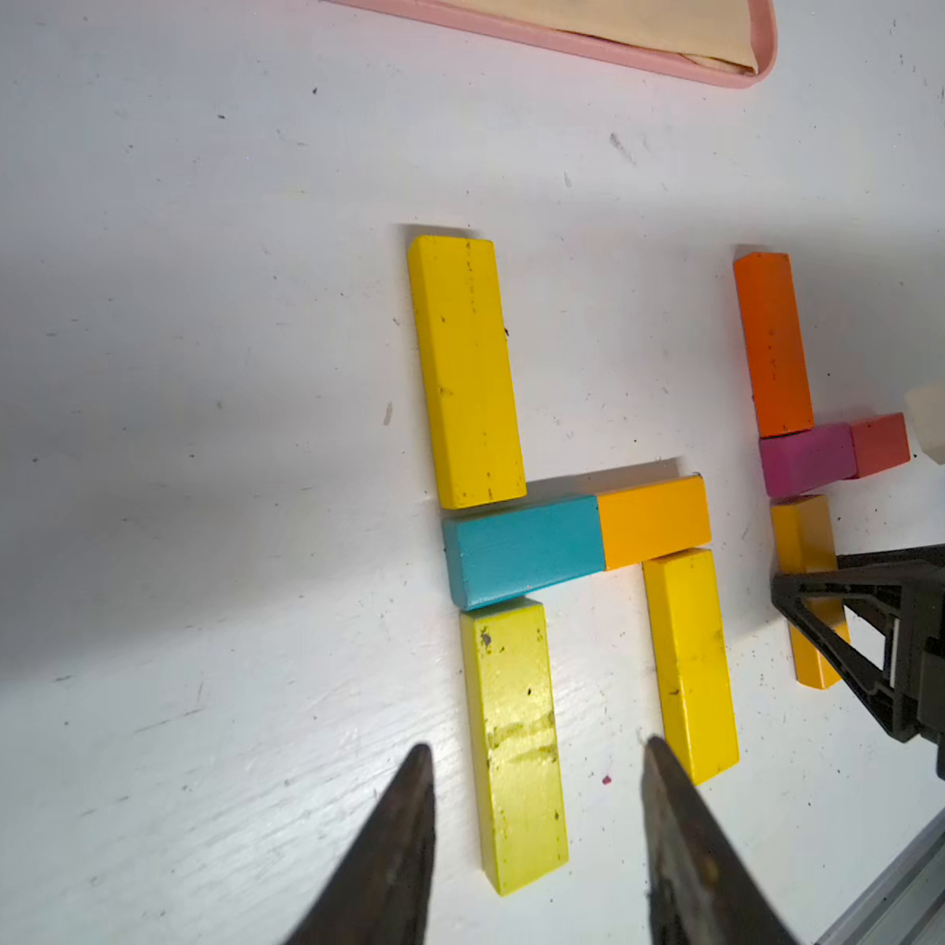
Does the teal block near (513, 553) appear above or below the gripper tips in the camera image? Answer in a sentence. In the camera image, the teal block near (513, 553) is above the gripper tips.
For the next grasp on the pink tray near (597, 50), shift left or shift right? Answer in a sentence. To line up with the pink tray, the gripper must shift right.
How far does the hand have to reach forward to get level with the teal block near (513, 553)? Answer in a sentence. Counting only the direction the gripper points, the teal block near (513, 553) is ahead of the jaw tips by 4 inches.
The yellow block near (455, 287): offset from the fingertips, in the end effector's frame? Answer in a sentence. The gripper should go 1 inch to the left, 2 inches up and 5 inches forward.
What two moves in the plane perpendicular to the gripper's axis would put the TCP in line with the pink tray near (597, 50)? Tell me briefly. Move 1 inch right and 5 inches up.
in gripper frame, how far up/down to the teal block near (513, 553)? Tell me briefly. The gripper should go 1 inch down.
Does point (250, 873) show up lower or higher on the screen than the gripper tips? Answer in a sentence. Point (250, 873) is lower in the image.
